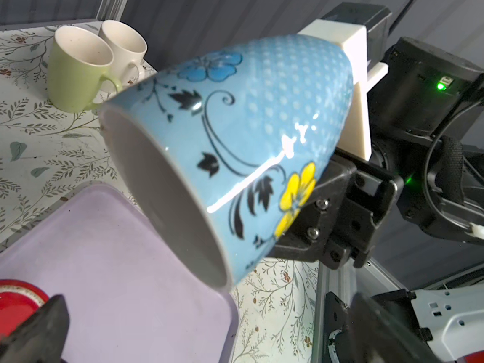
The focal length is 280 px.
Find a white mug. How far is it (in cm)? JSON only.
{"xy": [124, 40], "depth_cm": 51.4}
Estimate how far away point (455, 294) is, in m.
0.346
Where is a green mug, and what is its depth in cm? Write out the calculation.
Location: (88, 66)
Edge pixels: (47, 76), (112, 57)
Size in the image = sqrt((112 - 47)^2 + (76 - 57)^2) = 68 px
Real size ≈ 9.7 cm
Distance = focal length * real size / size in the image = 280 * 9.7 / 68 = 39.9 cm
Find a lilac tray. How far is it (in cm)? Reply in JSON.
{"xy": [152, 325], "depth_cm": 32.7}
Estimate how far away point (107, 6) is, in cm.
70.3
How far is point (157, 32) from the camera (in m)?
0.705
